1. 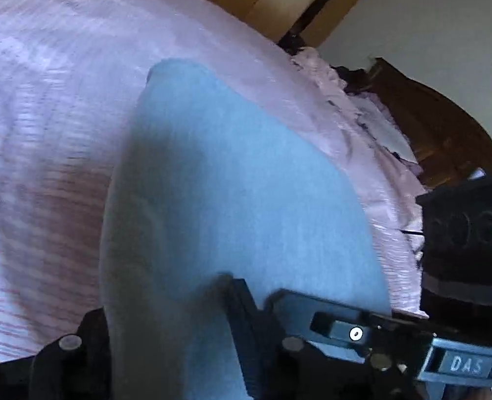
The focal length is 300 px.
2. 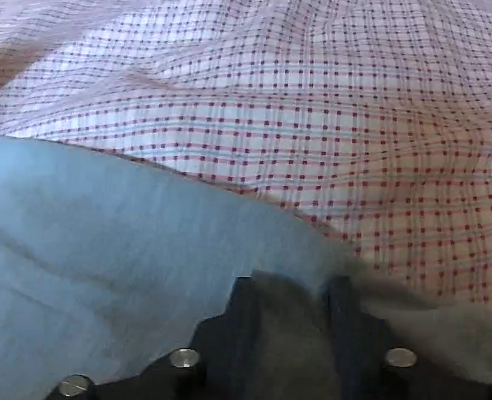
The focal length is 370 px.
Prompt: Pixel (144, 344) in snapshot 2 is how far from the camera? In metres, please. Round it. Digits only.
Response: 0.1

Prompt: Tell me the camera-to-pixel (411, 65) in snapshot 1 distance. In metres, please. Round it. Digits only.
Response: 2.0

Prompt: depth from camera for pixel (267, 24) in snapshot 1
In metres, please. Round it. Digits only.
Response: 2.7

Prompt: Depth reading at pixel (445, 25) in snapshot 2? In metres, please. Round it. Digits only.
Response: 0.2

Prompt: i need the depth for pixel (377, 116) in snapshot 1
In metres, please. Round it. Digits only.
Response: 1.8

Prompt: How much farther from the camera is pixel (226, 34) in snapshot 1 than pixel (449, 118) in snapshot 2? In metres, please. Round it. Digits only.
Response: 0.7

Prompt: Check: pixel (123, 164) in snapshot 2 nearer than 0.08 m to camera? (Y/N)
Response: N

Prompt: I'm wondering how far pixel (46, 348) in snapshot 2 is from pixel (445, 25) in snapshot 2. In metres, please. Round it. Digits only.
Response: 0.3

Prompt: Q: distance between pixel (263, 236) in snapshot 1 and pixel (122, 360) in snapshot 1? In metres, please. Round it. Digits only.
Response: 0.1

